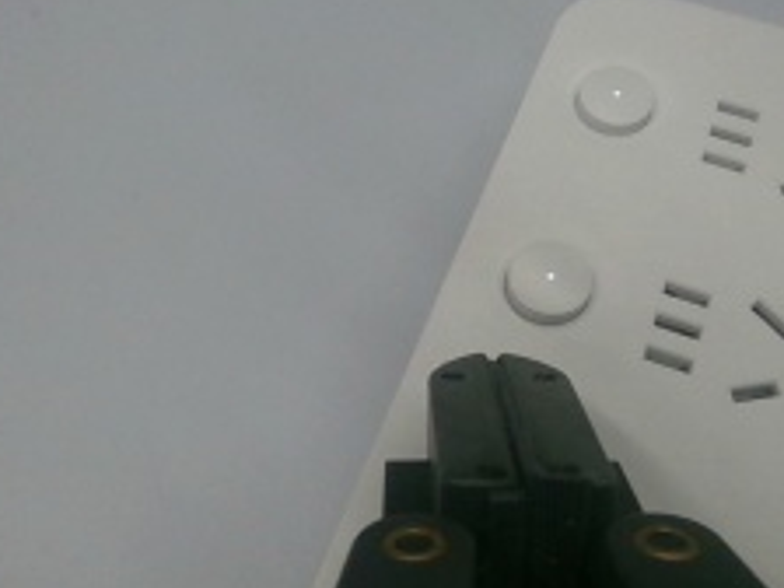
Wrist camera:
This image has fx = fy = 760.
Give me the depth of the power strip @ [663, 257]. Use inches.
5.2
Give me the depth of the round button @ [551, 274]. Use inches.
5.0
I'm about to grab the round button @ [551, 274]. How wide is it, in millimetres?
15
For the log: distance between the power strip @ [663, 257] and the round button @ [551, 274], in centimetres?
2.1
